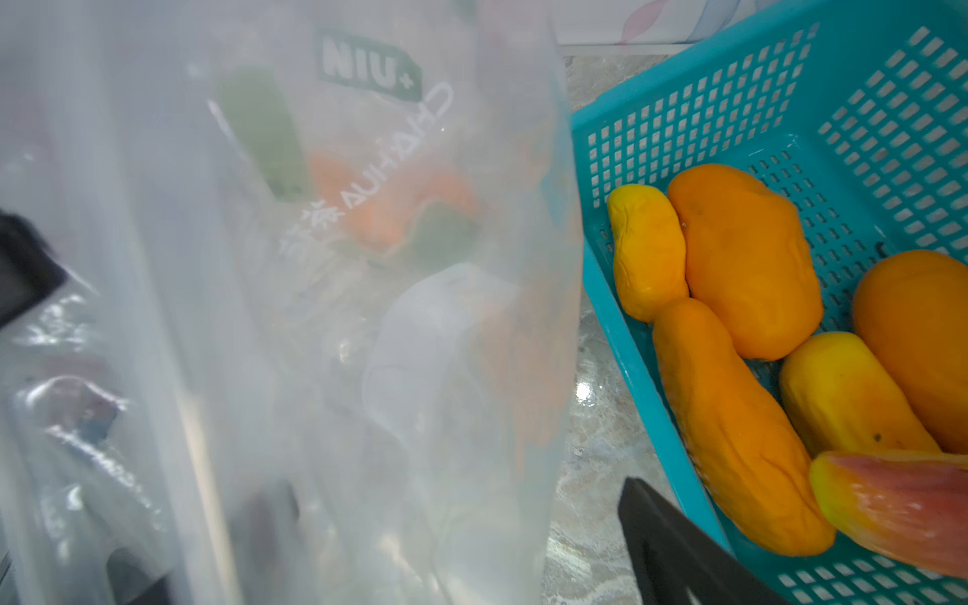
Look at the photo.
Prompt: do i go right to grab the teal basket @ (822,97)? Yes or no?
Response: Yes

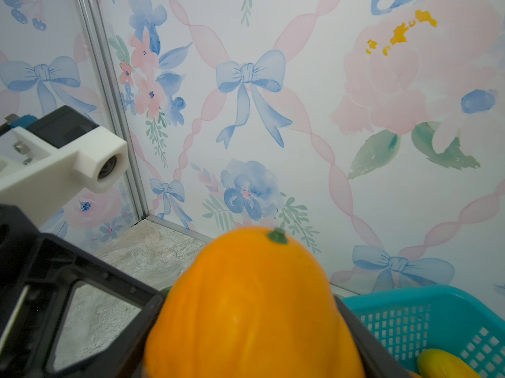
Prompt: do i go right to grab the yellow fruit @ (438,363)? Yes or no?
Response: Yes

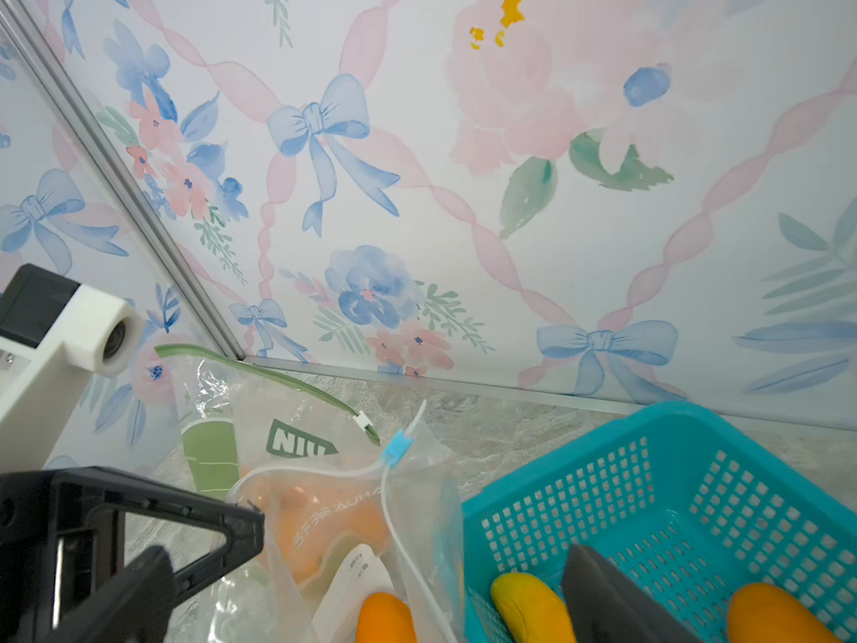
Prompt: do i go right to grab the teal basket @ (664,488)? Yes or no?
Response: Yes

